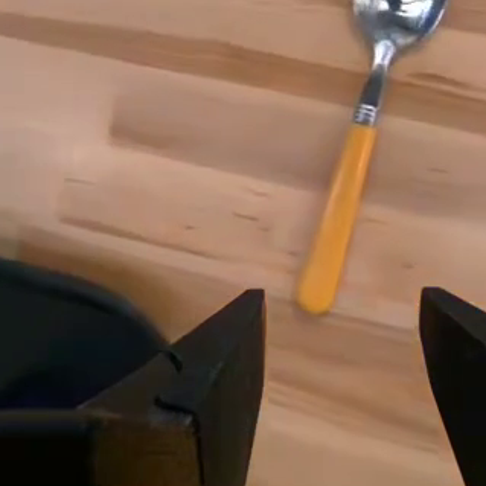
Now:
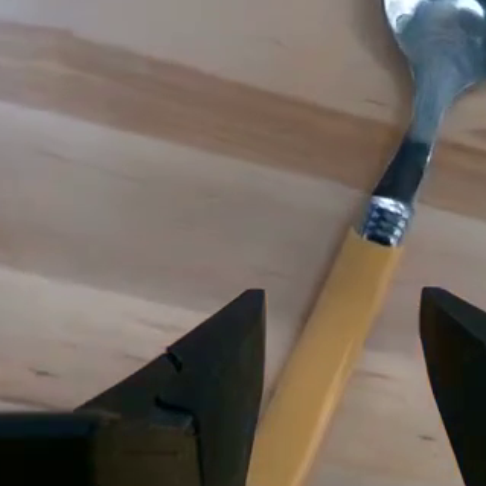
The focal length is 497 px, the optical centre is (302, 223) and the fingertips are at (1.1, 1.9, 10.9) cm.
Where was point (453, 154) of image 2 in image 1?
[400, 87]
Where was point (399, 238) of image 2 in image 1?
[373, 122]
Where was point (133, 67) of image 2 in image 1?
[257, 57]
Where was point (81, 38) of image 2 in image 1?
[234, 45]
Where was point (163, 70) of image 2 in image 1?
[268, 57]
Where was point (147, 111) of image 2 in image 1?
[260, 76]
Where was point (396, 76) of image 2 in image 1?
[364, 49]
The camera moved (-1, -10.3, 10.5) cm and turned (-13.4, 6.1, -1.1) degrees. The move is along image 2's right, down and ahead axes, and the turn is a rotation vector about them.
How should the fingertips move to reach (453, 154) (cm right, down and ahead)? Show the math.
Match in image 1: (400, 87)
Lens distortion: small
With the camera's turn undone = (400, 87) rotated by (13.4, -6.1, 1.1) degrees = (357, -44)
Shift in y = -44 − 154 = -198 px
Pixels from centre = -44 − 223 = -267 px
Depth = (focal length × move down − pixels from centre × move ahead) / shift = (497 × (-10.3) − (-267) × 10.5) / (-198) = (-5119.1 − (-2803.5)) / (-198) = -2315.6 / (-198) = 11.7 cm
Right of the camera = (x − centre x) × depth / focal length = (453 − 302) × 11.7 / 497 = 3.6 cm
Down from the camera = (y − centre y) × depth / focal length = (154 − 223) × 11.7 / 497 = -1.6 cm
Offset = (right, down, depth) − fingertips = (3.6, -1.6, 11.7) − (1.1, 1.9, 10.9) = (2.5, -3.5, 0.8) cm
Would the fingertips close on that exact spot? no
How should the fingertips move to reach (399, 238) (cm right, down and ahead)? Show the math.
Match in image 1: (373, 122)
Lens distortion: small
With the camera's turn undone = (373, 122) rotated by (13.4, -6.1, 1.1) degrees = (326, -5)
Shift in y = -5 − 238 = -243 px
Pixels from centre = -5 − 223 = -228 px
Depth = (focal length × move down − pixels from centre × move ahead) / shift = (497 × (-10.3) − (-228) × 10.5) / (-243) = (-5119.1 − (-2394)) / (-243) = -2725.1 / (-243) = 11.2 cm
Right of the camera = (x − centre x) × depth / focal length = (399 − 302) × 11.2 / 497 = 2.2 cm
Down from the camera = (y − centre y) × depth / focal length = (238 − 223) × 11.2 / 497 = 0.3 cm
Offset = (right, down, depth) − fingertips = (2.2, 0.3, 11.2) − (1.1, 1.9, 10.9) = (1.1, -1.6, 0.3) cm
Would the fingertips close on that exact spot? maybe
